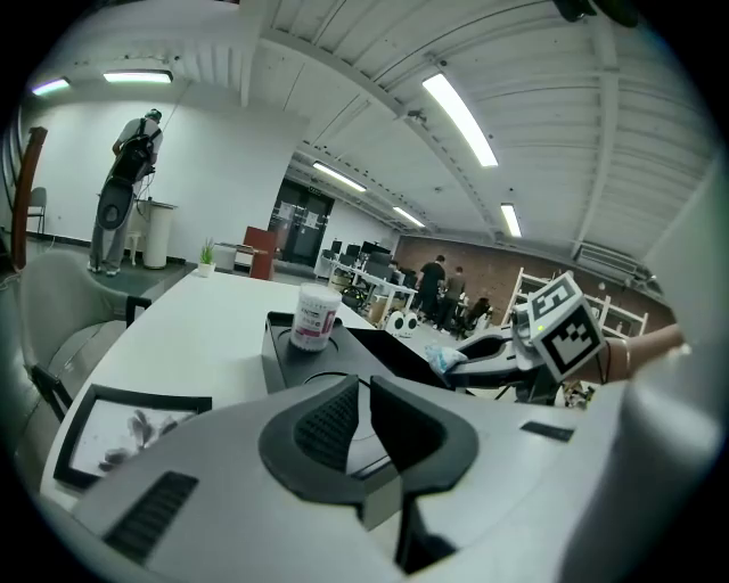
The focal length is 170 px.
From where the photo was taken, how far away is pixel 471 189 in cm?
262.7

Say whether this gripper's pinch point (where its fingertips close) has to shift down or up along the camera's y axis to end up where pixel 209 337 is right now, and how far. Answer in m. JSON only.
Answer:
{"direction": "down", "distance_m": 0.028}

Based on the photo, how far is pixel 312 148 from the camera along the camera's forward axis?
2842 millimetres

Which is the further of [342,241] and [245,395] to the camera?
[342,241]

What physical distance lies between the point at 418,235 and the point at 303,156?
4030 mm

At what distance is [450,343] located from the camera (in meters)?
3.224

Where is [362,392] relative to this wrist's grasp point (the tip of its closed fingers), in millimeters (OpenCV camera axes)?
(-9, 53, 57)

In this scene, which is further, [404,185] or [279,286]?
[404,185]

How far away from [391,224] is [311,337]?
561.0cm

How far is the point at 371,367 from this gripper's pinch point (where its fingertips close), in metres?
0.117

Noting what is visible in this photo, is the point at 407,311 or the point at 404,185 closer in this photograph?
the point at 407,311

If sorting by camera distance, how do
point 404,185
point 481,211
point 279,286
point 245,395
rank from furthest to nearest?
point 404,185
point 481,211
point 279,286
point 245,395

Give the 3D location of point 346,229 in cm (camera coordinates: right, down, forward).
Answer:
(-48.5, -182.3, 480.1)

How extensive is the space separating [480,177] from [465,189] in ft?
1.131

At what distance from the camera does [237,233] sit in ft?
7.165

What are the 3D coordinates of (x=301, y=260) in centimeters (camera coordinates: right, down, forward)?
(-179.4, -92.4, 474.9)

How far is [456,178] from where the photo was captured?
2313 mm

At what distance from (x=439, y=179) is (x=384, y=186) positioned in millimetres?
1526

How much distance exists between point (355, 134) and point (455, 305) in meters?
3.953

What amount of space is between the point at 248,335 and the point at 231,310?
120 millimetres

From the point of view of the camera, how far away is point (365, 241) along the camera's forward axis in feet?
16.616

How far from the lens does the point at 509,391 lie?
5.888 feet

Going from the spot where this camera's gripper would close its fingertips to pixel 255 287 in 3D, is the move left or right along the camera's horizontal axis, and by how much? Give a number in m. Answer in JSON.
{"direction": "left", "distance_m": 0.410}

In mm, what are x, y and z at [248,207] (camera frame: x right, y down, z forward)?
(-1732, -1279, 2166)

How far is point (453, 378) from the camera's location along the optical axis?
0.614 feet

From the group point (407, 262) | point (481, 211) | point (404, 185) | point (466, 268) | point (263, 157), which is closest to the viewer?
point (263, 157)

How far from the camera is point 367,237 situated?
508.1 centimetres
